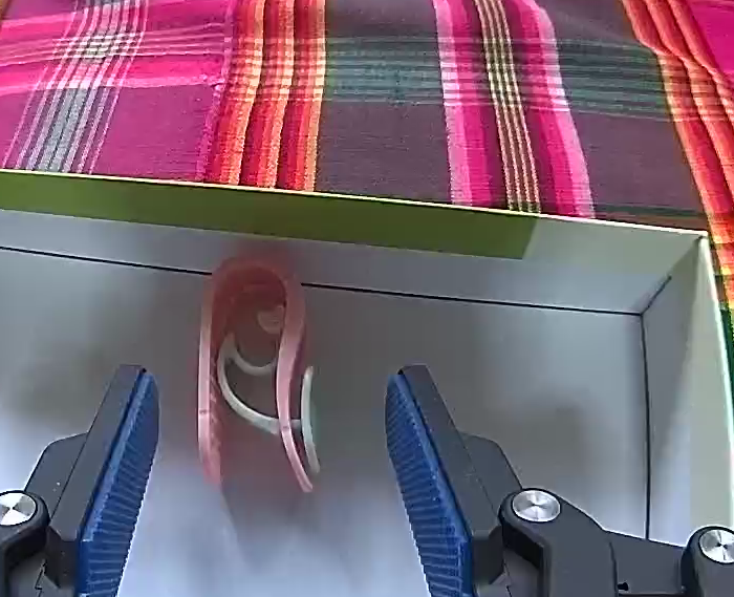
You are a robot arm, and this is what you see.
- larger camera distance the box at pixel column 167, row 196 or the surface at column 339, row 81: the surface at column 339, row 81
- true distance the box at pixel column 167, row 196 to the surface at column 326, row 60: 3.5 inches
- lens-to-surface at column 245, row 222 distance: 5.3 inches
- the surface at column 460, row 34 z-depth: 7.8 inches
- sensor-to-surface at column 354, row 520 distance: 5.1 inches
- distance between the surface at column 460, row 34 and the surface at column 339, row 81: 1.8 inches
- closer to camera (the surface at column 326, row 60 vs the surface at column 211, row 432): the surface at column 211, row 432
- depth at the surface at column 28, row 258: 6.1 inches
